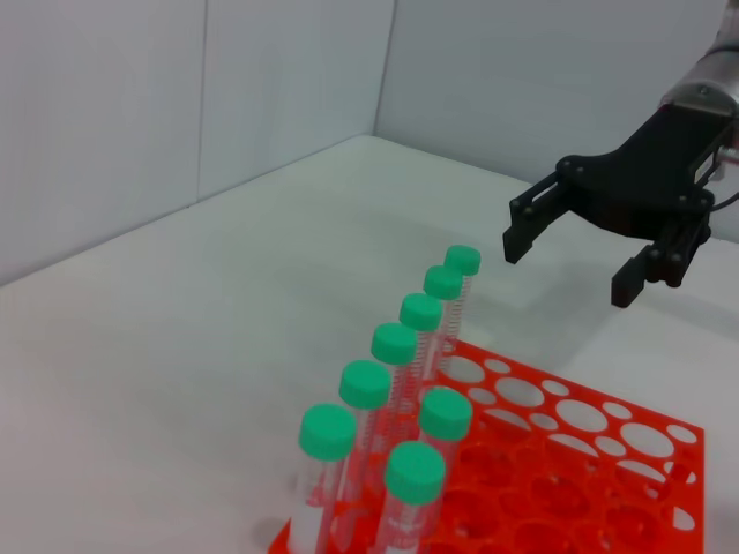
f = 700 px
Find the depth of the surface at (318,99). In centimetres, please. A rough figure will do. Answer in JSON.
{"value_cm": 83}
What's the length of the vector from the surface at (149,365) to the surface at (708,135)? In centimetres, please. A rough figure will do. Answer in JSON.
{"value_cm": 39}
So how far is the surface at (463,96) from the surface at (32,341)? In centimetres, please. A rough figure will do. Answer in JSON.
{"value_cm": 65}
